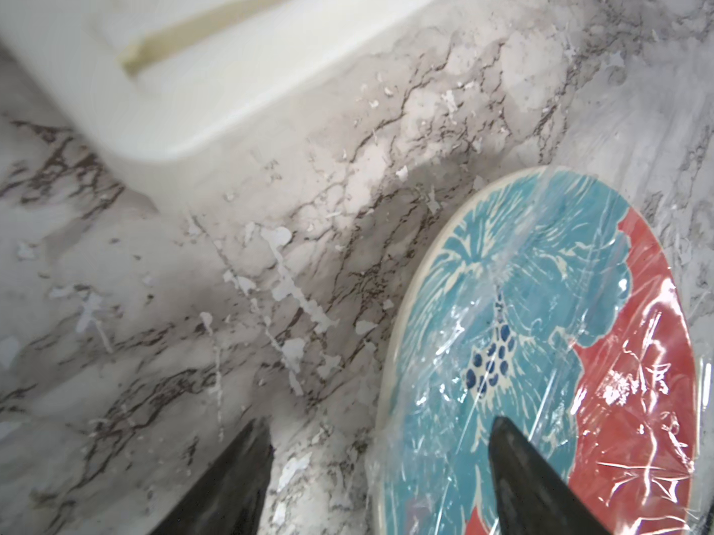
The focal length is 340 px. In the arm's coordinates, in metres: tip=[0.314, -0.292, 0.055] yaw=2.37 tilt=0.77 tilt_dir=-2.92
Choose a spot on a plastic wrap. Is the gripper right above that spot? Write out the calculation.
Plastic wrap: pixel (542, 332)
Going straight down, the gripper lands at: (326, 395)
Error right in the image ≈ 0.110 m
Error up in the image ≈ 0.018 m
Image right, in the arm's axes = (cos(yaw), sin(yaw)) = (cos(2.37), sin(2.37)) = (-0.717, 0.697)
Image up, in the arm's axes = (-sin(yaw), cos(yaw)) = (-0.697, -0.717)
Move = error right × image right + error up × image up = 0.110 × (-0.717, 0.697) + 0.018 × (-0.697, -0.717) = (-0.091, 0.064) m
Goal = tip + move = (0.314, -0.292) + (-0.091, 0.064) = (0.223, -0.228) m
Distance to move = √((-0.091)² + 0.064²) = 0.111 m
Lined up (within 0.02 m)? 0.111 ≥ 0.02, so no
